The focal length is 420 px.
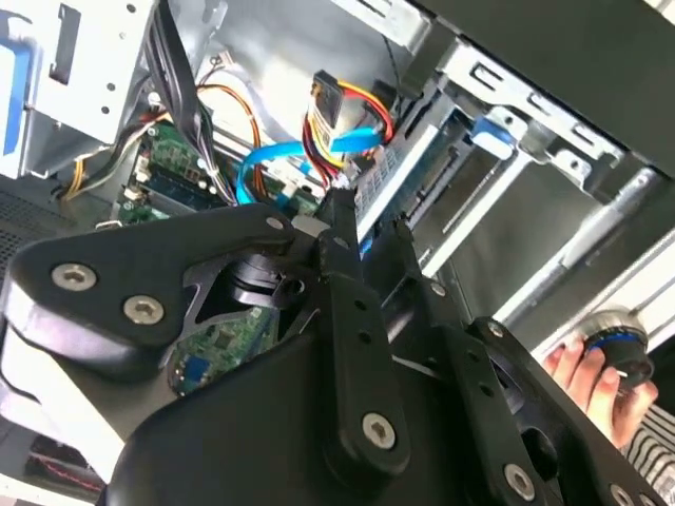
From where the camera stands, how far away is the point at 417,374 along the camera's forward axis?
0.290 ft

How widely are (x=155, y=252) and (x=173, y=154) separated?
0.27 m

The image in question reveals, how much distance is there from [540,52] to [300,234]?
10.1 cm

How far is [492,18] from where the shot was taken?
0.13 m

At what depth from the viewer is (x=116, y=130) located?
17.0 cm

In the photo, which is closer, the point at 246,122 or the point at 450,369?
the point at 450,369

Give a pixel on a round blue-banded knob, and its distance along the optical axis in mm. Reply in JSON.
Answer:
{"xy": [617, 342], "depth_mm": 398}

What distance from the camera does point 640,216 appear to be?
6.67 inches

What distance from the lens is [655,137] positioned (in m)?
0.15

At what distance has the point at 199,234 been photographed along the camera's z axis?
0.09m

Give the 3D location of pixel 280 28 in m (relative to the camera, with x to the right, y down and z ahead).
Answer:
(-0.039, -0.156, 0.292)

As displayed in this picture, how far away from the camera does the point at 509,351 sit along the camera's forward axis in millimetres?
110

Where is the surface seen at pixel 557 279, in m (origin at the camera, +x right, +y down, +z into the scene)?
(0.102, 0.013, 0.190)

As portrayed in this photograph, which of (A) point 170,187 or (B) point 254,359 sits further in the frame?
(A) point 170,187

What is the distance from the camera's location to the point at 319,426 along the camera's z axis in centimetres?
6.7

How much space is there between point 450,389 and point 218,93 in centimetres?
28.8

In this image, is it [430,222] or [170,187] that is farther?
[170,187]

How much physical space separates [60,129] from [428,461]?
21.8cm
